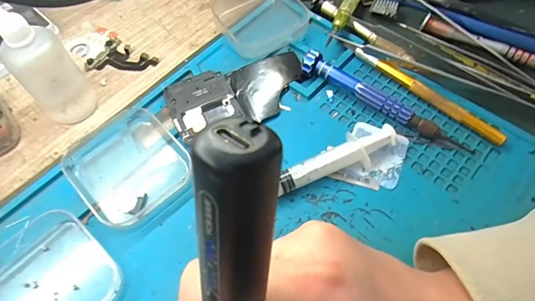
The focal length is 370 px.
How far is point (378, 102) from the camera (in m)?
0.242
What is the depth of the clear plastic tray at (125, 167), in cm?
23.5
